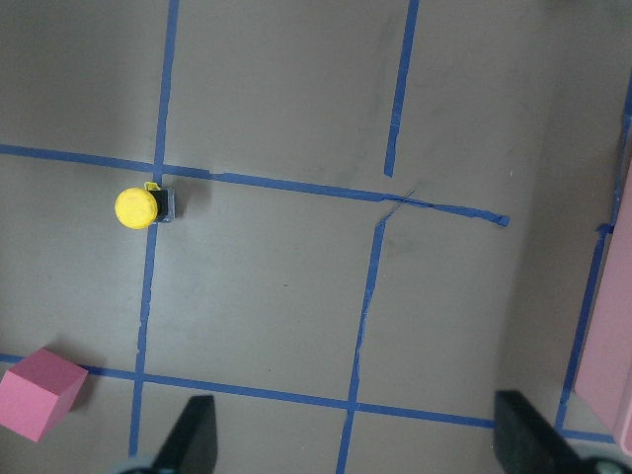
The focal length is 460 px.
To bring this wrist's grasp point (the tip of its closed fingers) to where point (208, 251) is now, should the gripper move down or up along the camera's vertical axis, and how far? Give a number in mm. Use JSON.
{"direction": "up", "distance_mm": 44}

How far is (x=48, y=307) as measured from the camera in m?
0.508

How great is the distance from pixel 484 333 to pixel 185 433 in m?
0.444

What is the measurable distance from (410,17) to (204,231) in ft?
1.011

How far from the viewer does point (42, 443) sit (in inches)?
20.79

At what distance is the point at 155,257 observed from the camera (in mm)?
499

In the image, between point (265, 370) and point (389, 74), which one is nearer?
point (389, 74)

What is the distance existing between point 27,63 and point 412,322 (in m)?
0.493

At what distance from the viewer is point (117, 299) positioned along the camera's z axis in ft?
1.660

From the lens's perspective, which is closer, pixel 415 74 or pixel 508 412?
pixel 508 412

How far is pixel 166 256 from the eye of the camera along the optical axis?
49.9 centimetres

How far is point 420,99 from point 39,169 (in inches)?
16.19

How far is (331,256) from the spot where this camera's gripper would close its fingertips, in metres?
0.338

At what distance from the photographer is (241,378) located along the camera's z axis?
0.514 m

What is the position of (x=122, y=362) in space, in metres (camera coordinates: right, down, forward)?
(-0.218, 0.140, 0.514)

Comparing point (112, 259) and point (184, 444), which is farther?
point (112, 259)

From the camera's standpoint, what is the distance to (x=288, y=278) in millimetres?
500

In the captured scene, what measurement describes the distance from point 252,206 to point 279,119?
9.6 cm

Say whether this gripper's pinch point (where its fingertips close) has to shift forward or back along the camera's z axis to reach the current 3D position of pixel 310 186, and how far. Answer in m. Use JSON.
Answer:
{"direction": "forward", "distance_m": 0.327}

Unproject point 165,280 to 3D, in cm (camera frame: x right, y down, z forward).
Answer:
(-16.6, 4.6, 50.2)

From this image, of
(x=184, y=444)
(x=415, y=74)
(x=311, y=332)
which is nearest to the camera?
(x=184, y=444)

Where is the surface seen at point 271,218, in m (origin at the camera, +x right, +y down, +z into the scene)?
(-0.050, -0.021, 0.492)

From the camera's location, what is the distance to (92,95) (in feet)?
1.573

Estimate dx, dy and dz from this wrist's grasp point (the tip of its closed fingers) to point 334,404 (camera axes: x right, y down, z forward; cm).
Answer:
(0.7, 12.9, 35.5)

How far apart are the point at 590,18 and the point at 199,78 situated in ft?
1.324

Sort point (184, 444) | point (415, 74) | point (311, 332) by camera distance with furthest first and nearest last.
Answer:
point (311, 332), point (415, 74), point (184, 444)

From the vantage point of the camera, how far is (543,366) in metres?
0.508
